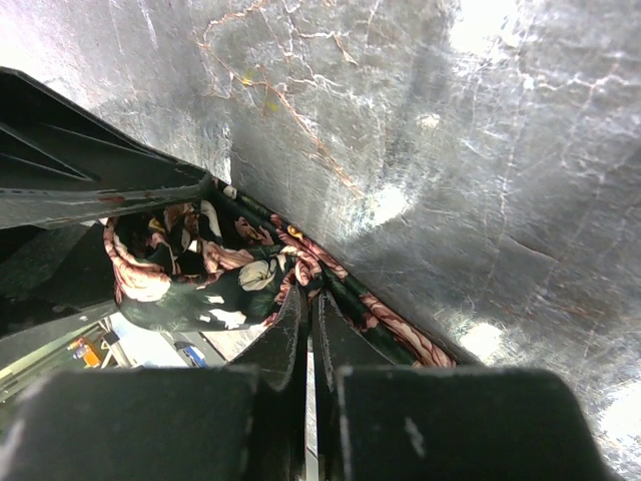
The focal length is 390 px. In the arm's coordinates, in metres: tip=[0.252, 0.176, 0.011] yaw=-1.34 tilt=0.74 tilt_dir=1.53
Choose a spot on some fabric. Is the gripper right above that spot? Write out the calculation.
Fabric: at (214, 263)
Where the gripper would land: (324, 286)
Offset right in the picture ≈ -0.027 m
Offset up in the picture ≈ 0.017 m
Picture right, in the arm's axes = (cos(yaw), sin(yaw)) = (cos(-1.34), sin(-1.34)) = (0.229, -0.973)
Picture up, in the arm's axes = (-sin(yaw), cos(yaw)) = (0.973, 0.229)
Move = offset right * picture right + offset up * picture up = -0.027 * (0.229, -0.973) + 0.017 * (0.973, 0.229) = (0.010, 0.030) m
Goal = tip + move = (0.252, 0.176) + (0.010, 0.030) = (0.262, 0.206) m
Distance to move = sqrt(0.010^2 + 0.030^2) = 0.032 m
Lined up (within 0.02 m)? 0.032 >= 0.02, so no
